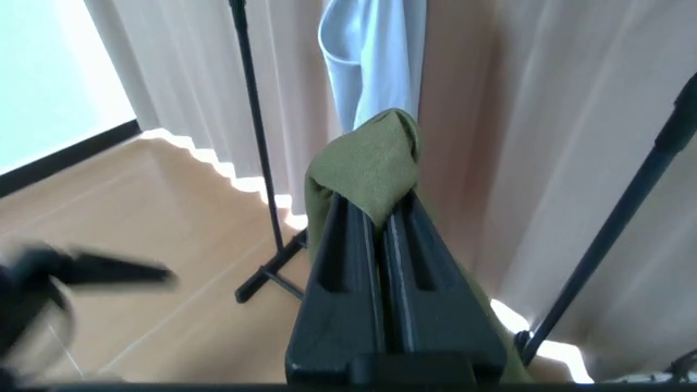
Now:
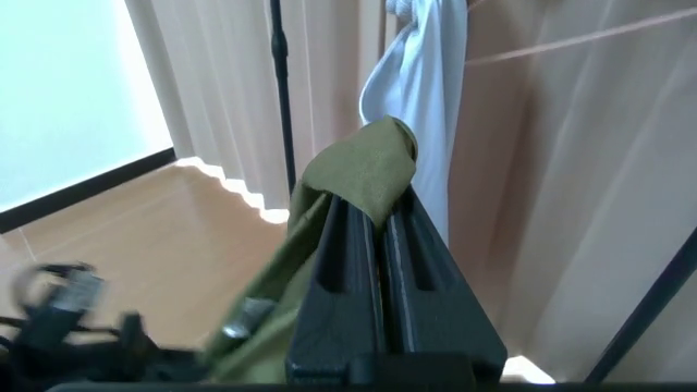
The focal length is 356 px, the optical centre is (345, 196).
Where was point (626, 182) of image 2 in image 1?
[590, 118]
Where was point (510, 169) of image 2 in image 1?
[478, 114]
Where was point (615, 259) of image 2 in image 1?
[580, 197]
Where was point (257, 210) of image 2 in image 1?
[229, 179]
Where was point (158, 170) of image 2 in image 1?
[123, 144]
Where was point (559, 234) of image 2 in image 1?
[527, 177]
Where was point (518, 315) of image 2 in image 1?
[491, 261]
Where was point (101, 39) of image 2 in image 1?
[41, 1]
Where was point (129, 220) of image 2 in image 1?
[94, 197]
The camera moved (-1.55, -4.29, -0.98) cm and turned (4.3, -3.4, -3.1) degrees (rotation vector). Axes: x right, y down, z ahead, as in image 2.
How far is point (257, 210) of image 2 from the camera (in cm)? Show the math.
Same point in image 1: (229, 179)
Lens distortion: small
Corrected for the turn = (229, 179) rotated by (-4.3, 3.4, 3.1) degrees = (252, 200)
Disparity in y = 200 - 210 = -10 px
Pixels from centre = 200 - 196 = 4 px
Depth = (focal length * move down - pixels from centre * move ahead) / disparity = (356 * (-4.29) - 4 * (-0.98)) / (-10) = (-1527.24 - (-3.92)) / (-10) = -1523.32 / (-10) = 152.3 cm
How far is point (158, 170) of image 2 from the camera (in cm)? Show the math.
Same point in image 1: (123, 144)
Lens distortion: small
Corrected for the turn = (123, 144) rotated by (-4.3, 3.4, 3.1) degrees = (155, 161)
Disparity in y = 161 - 170 = -9 px, too small to triangulate
Depth ~ 180.4 cm
